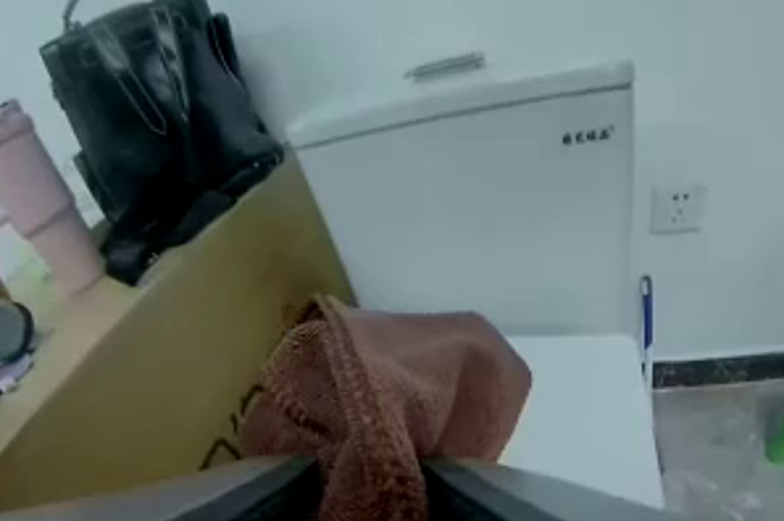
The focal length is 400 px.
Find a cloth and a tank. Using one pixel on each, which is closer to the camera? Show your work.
Cloth: at (367, 393), depth ≈ 10.1 cm
Tank: at (485, 196), depth ≈ 39.3 cm
Depths: 10.1 < 39.3
Answer: cloth
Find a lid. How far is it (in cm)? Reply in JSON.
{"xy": [356, 117], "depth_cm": 38.6}
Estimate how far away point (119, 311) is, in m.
0.335
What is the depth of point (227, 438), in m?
0.435
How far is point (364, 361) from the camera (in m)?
0.107
